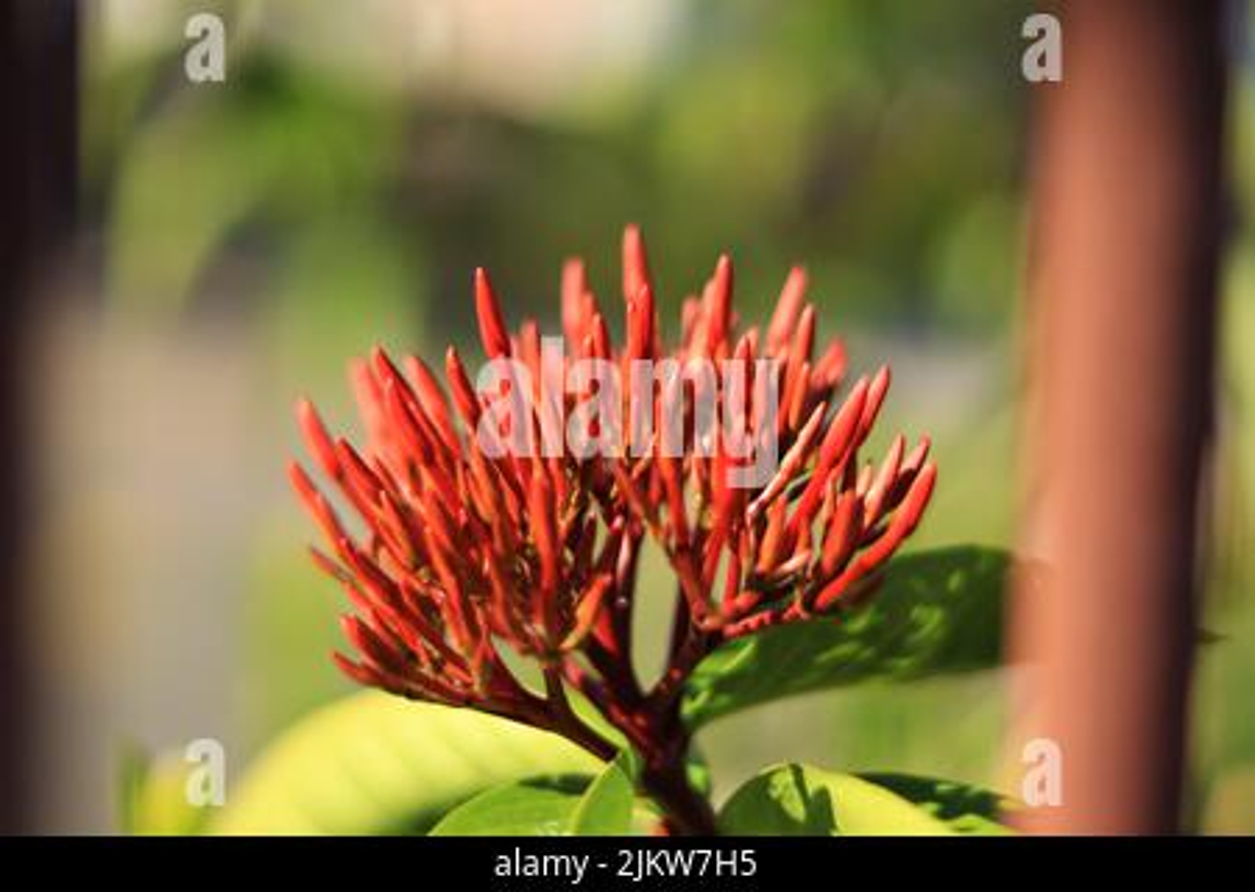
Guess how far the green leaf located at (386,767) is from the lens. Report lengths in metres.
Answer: 0.289
